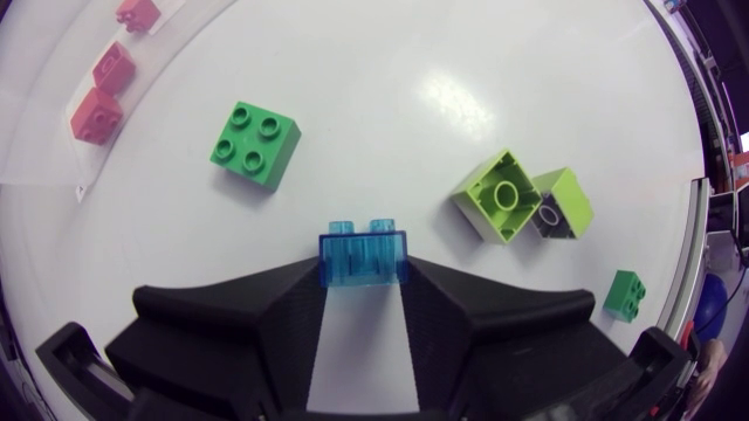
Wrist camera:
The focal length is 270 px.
Prompt: Could you estimate how far the dark green brick at (255, 144) is from the camera?
Response: approx. 108mm

Prompt: Looking at this picture, how long is the translucent blue brick at (364, 256)?
Response: approx. 32mm

